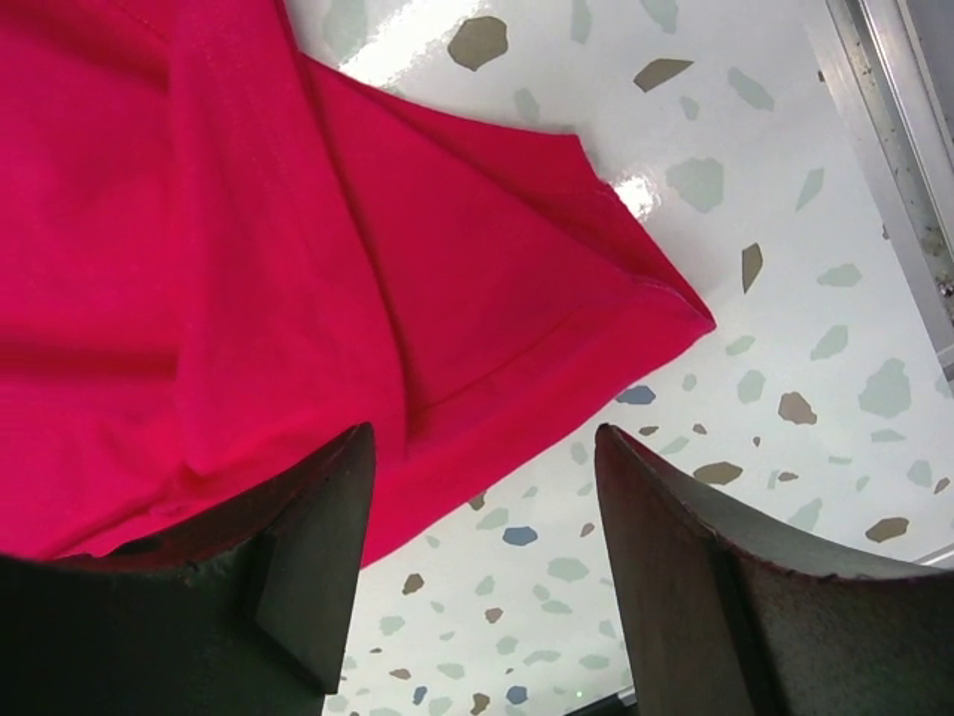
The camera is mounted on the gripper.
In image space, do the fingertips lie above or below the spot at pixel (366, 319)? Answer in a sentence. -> The fingertips appear below the spot at pixel (366, 319) in the image.
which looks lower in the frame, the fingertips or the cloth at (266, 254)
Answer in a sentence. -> In the frame, the fingertips appear lower than the cloth at (266, 254).
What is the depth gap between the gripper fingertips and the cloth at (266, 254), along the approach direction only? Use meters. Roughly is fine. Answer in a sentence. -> Along where the gripper points, the separation between its tips and the cloth at (266, 254) is 0.08 m.
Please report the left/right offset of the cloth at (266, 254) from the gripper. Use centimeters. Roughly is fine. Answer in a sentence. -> Relative to the jaws, the side-to-side position of the cloth at (266, 254) is 8 cm to the left.
